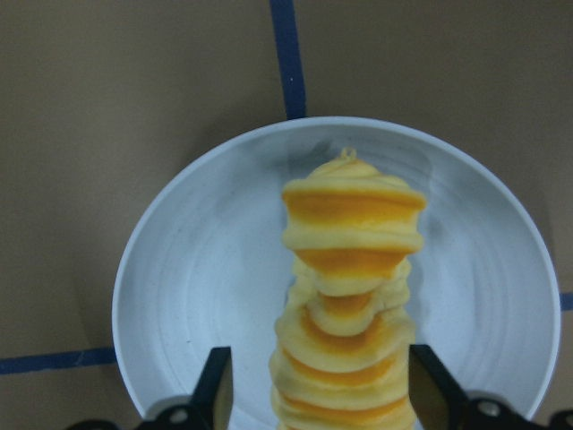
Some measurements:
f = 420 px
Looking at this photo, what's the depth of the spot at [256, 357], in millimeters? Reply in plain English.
Approximately 219 mm.

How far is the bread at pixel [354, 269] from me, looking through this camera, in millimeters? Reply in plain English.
156 mm from the camera.

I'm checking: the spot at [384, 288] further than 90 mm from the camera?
yes

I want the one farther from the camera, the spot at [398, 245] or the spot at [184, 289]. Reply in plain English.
The spot at [184, 289] is the farther one.

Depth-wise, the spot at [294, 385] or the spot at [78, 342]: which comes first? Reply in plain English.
The spot at [294, 385] is in front.

